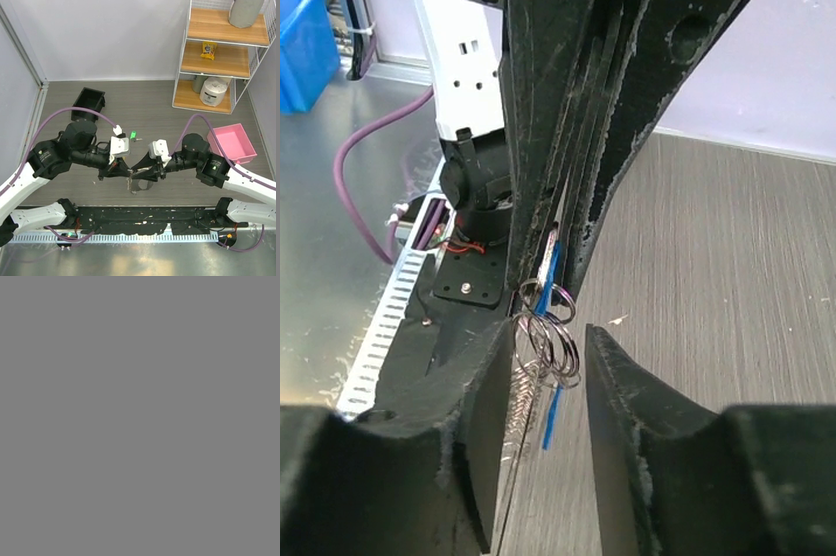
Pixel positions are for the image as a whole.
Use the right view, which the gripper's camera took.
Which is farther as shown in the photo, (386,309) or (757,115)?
(757,115)

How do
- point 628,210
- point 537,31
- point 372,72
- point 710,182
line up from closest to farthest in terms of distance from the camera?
point 537,31, point 628,210, point 710,182, point 372,72

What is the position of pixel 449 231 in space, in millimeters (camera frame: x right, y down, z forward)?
(-123, -52, 515)

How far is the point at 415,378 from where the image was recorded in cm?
41.6

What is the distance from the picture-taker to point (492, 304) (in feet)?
1.514

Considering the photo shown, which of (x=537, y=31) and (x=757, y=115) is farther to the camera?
(x=757, y=115)

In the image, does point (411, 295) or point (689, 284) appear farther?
point (689, 284)

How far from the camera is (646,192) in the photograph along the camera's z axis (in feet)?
1.913

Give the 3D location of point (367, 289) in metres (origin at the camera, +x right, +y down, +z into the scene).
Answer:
(-0.195, 0.011, 0.465)

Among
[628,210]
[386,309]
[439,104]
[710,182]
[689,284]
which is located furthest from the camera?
[710,182]

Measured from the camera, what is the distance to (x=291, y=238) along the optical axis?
1.610ft

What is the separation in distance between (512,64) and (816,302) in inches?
20.26

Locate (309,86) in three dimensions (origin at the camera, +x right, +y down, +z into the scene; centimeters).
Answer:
(-32.9, -25.5, 59.9)

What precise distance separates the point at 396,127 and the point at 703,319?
461 mm

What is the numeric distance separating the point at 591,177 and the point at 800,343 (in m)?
0.451

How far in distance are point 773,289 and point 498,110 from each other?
0.356 meters

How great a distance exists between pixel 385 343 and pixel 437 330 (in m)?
0.049

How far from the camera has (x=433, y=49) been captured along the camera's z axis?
356 millimetres

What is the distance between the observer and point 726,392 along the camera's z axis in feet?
1.440

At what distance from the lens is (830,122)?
0.679 m

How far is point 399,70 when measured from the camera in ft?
2.227

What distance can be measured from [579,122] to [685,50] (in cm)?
2.6

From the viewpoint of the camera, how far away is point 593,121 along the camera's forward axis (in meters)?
0.103
